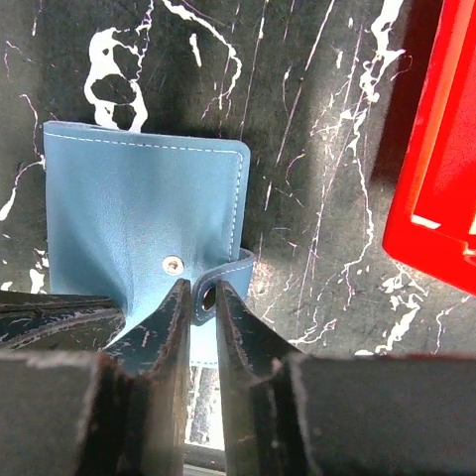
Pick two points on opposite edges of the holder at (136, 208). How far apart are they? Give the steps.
Real span ≈ 8.0 cm
Edges: (47, 229), (242, 223)
Span in the image = √((242 − 47)² + (229 − 223)²) = 195 px
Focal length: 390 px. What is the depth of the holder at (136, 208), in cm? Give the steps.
Distance from the camera = focal length × real span ÷ span in the image = 390 × 8.0 ÷ 195 = 16.0 cm
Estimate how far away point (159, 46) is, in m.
0.143
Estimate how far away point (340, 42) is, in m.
0.136
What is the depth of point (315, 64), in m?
0.140
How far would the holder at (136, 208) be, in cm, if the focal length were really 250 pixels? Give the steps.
Distance from the camera = focal length × real span ÷ span in the image = 250 × 8.0 ÷ 195 = 10.3 cm
